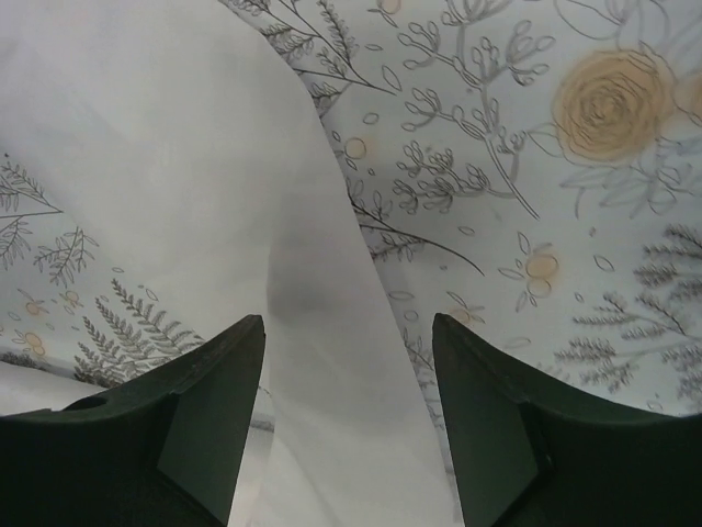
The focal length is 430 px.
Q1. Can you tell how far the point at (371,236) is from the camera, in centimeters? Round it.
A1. 19 cm

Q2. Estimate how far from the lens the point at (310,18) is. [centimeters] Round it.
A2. 17 cm

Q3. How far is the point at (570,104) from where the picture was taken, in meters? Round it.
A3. 0.16 m

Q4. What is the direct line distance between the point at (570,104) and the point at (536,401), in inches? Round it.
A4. 5 in

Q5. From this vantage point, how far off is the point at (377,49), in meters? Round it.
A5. 0.17 m

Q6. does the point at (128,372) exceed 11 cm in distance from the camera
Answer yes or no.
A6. yes

